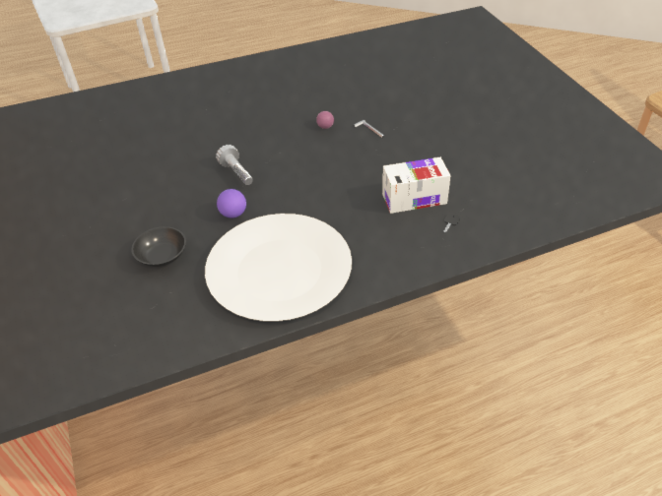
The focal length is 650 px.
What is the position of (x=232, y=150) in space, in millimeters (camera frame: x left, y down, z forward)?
(209, -209, 1390)

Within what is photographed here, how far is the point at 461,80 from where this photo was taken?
5.350 feet

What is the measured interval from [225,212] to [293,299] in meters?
0.25

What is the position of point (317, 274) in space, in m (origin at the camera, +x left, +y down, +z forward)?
(0.024, 0.048, 1.180)

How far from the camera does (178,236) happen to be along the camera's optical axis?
4.065 feet

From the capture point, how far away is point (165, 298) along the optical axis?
1.16m

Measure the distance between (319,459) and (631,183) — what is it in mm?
1063

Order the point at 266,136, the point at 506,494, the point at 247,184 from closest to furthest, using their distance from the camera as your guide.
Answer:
the point at 247,184, the point at 266,136, the point at 506,494

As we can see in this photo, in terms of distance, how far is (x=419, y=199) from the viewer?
128.0 cm

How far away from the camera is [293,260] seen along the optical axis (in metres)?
1.21

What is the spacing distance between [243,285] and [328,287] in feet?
0.50

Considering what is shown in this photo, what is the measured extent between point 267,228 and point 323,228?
4.30 inches

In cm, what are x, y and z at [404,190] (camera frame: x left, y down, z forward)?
(-14.3, -11.3, 125.5)

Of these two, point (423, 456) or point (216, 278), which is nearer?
point (216, 278)

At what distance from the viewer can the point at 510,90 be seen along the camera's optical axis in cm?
159.3

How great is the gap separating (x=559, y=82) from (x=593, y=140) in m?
0.25

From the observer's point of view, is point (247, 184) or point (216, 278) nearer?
point (216, 278)

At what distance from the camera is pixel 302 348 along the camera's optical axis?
2014mm

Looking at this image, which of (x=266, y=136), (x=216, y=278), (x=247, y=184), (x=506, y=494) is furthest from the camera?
(x=506, y=494)

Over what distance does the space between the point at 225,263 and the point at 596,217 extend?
0.73 m

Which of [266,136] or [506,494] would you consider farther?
[506,494]

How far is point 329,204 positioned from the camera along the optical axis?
1.32 metres

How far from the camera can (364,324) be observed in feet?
6.79
